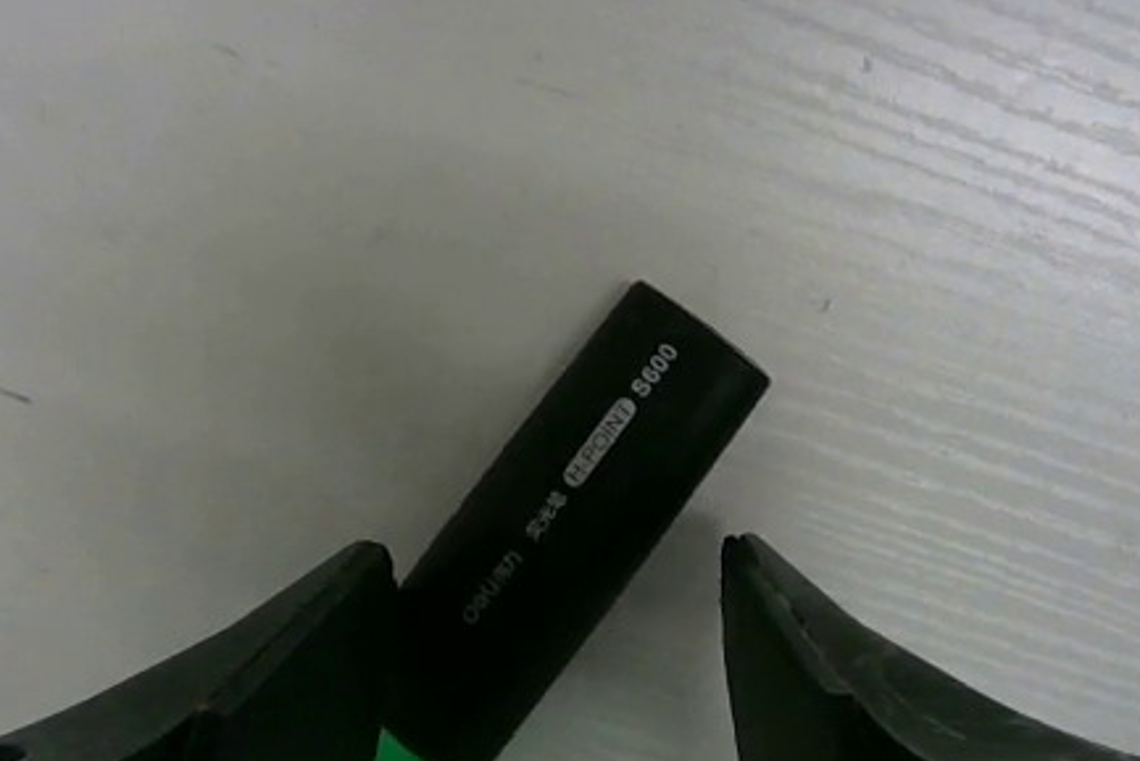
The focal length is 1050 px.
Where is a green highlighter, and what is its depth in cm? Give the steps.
Position in the image: (583, 491)
Edges: (428, 548), (573, 657)
Size in the image = √((573 - 428)² + (657 - 548)²) = 181 px
Actual size ≈ 2.6 cm
Distance = focal length × actual size / size in the image = 1050 × 2.6 / 181 = 15.1 cm
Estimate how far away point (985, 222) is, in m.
0.14
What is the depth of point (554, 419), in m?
0.15
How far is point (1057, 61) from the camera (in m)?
0.14
